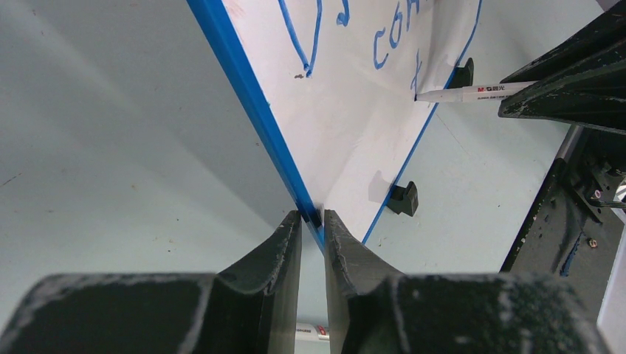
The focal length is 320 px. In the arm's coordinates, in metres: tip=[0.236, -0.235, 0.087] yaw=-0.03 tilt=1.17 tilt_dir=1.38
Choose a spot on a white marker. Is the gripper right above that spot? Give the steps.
White marker: at (470, 94)
Spot straight below the gripper: (311, 218)
Offset right in the picture: about 0.110 m
Offset up in the picture: about 0.087 m
Picture right, in the arm's axes = (cos(yaw), sin(yaw)) = (cos(-0.03), sin(-0.03)) = (1.000, -0.030)
Picture up, in the arm's axes = (-sin(yaw), cos(yaw)) = (0.030, 1.000)
Move = offset right * picture right + offset up * picture up = 0.110 * (1.000, -0.030) + 0.087 * (0.030, 1.000) = (0.113, 0.084) m
Goal = tip + move = (0.236, -0.235) + (0.113, 0.084) = (0.349, -0.151) m
Distance to move = sqrt(0.113^2 + 0.084^2) = 0.141 m
Lined up (within 0.02 m)? 0.141 >= 0.02, so no
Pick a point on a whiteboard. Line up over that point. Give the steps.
Whiteboard: at (329, 62)
Spot straight below the gripper: (311, 218)
Offset right in the picture: about -0.010 m (as if seen from straight overhead; perspective puts the point's pixel right of the landing spot)
Offset up in the picture: about 0.052 m
Picture right, in the arm's axes = (cos(yaw), sin(yaw)) = (cos(-0.03), sin(-0.03)) = (1.000, -0.030)
Picture up, in the arm's axes = (-sin(yaw), cos(yaw)) = (0.030, 1.000)
Move = offset right * picture right + offset up * picture up = -0.010 * (1.000, -0.030) + 0.052 * (0.030, 1.000) = (-0.008, 0.052) m
Goal = tip + move = (0.236, -0.235) + (-0.008, 0.052) = (0.228, -0.183) m
Distance to move = sqrt((-0.008)^2 + 0.052^2) = 0.053 m
Lined up already (within 0.02 m)? 0.053 >= 0.02, so no
